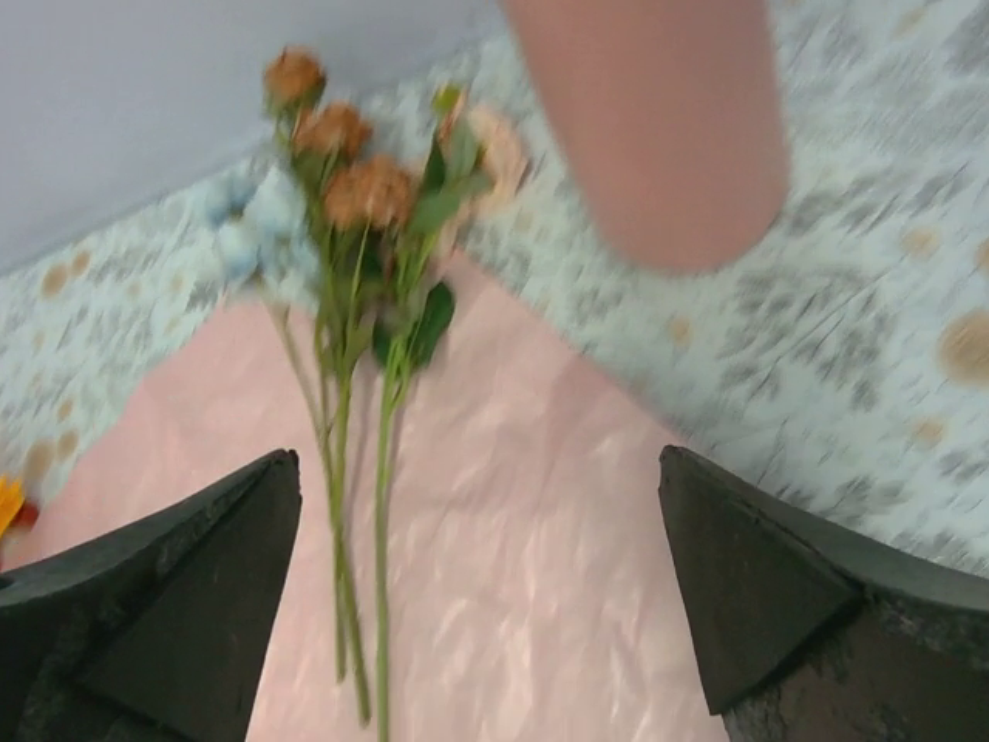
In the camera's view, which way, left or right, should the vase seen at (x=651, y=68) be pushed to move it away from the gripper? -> right
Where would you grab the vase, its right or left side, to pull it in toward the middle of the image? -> left
